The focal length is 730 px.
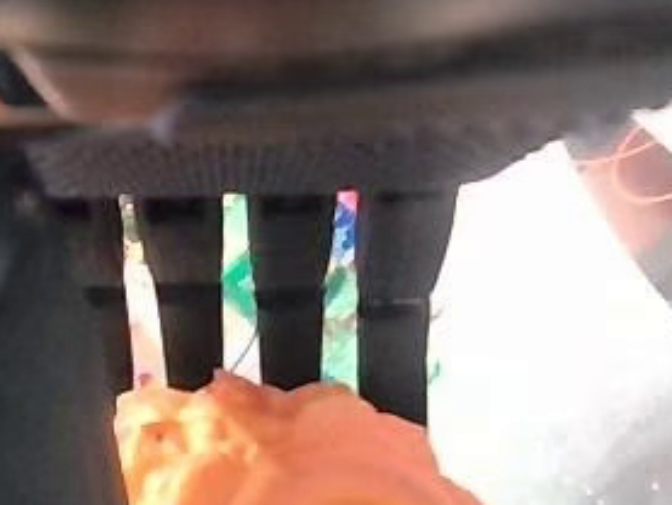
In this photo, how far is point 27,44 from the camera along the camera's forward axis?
0.233 feet

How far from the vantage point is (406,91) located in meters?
0.08

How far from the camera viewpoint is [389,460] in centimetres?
11.3

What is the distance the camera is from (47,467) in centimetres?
7.0

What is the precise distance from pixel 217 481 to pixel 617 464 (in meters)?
0.73

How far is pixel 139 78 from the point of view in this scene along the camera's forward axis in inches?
2.86

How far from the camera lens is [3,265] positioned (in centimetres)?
7.0

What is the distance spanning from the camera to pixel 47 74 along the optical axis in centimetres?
7.2

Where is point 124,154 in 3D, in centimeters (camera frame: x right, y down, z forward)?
(-2.6, -1.2, 9.2)

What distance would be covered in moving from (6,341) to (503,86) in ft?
0.18

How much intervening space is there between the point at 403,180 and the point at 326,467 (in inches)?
1.73

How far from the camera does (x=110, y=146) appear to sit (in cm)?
8.8

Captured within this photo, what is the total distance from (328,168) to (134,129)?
34 millimetres

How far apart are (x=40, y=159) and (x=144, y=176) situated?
2.1 centimetres

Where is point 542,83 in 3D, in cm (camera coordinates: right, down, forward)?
(2.1, -1.7, 8.5)

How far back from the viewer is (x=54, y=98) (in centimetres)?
7.3

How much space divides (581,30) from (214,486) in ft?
0.25

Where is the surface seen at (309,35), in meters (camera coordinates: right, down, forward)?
(-0.003, -0.020, 0.074)
